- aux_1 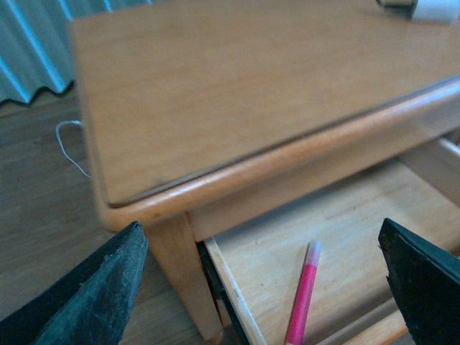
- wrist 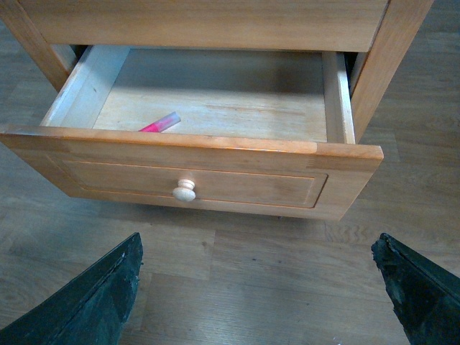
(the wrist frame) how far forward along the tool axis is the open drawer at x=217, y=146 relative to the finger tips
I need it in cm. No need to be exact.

15 centimeters

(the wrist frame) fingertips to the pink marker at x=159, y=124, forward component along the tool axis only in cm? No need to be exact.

29 centimeters

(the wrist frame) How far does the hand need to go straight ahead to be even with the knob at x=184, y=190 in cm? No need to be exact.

17 centimeters

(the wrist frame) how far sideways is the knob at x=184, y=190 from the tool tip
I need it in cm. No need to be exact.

Left by 6 centimeters

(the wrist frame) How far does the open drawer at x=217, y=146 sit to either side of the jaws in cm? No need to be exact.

Left by 2 centimeters

